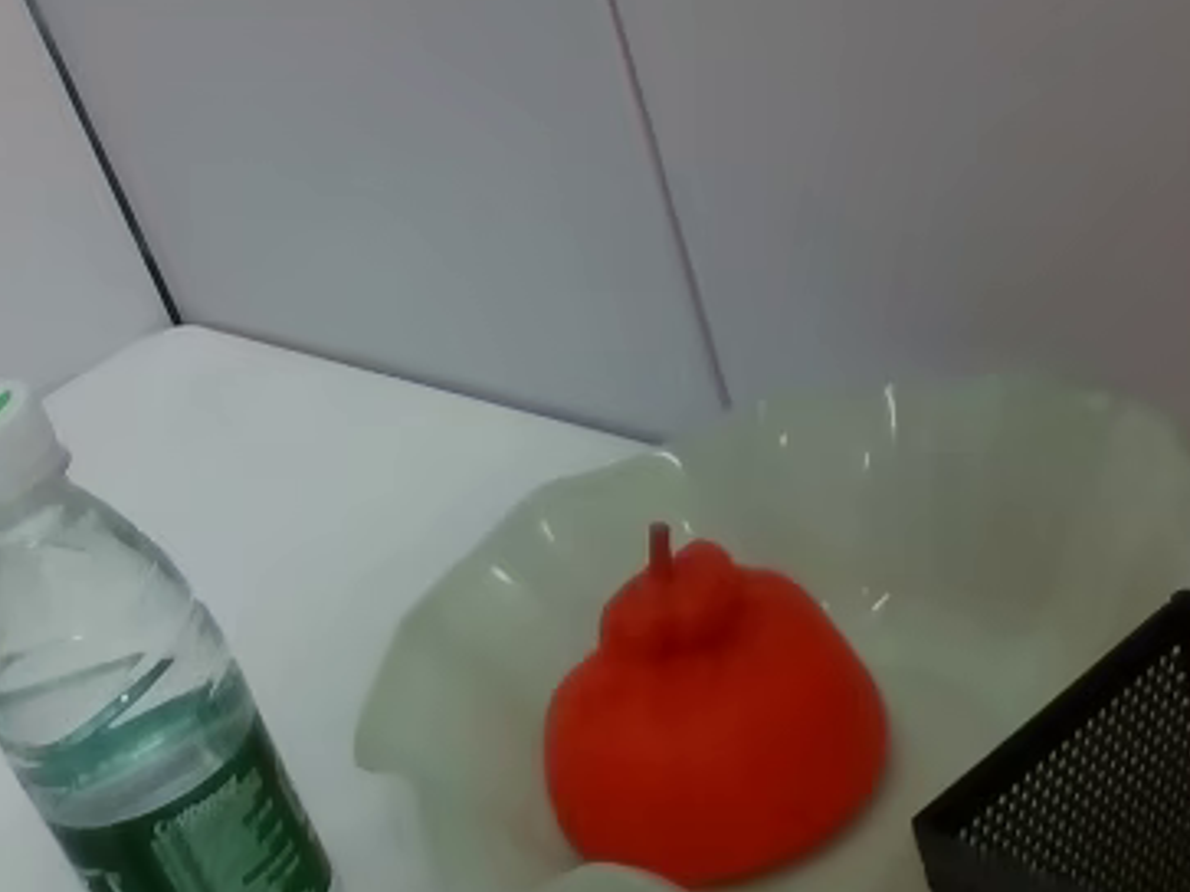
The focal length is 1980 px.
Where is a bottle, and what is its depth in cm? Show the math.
Position in the image: (142, 772)
Opposite edges: (15, 773), (235, 663)
Span in the image = sqrt((235 - 15)^2 + (773 - 663)^2) = 246 px
Actual span ≈ 5.7 cm
Depth = focal length * actual span / span in the image = 1980 * 5.7 / 246 = 45.9 cm
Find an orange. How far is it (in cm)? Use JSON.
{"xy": [709, 719], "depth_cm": 46.9}
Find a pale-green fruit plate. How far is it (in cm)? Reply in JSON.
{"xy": [1126, 483], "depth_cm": 48.3}
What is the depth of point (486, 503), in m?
0.702
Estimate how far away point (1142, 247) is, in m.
0.476
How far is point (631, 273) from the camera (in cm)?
64.8
